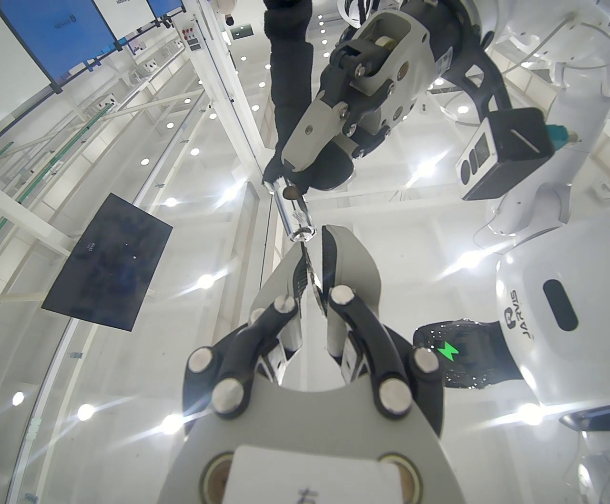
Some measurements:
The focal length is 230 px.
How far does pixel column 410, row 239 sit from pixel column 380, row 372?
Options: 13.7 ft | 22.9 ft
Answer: 13.7 ft
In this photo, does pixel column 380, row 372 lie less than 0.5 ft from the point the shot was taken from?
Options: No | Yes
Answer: Yes
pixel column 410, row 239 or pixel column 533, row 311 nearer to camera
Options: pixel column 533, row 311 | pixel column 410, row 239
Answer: pixel column 533, row 311
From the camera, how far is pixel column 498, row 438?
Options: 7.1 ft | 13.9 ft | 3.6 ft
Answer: 7.1 ft
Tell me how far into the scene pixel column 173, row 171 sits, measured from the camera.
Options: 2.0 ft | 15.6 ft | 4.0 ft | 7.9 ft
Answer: 15.6 ft
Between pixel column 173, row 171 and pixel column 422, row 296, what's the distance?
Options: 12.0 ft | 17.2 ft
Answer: 17.2 ft
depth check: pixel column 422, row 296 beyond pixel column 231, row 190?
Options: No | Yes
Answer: No
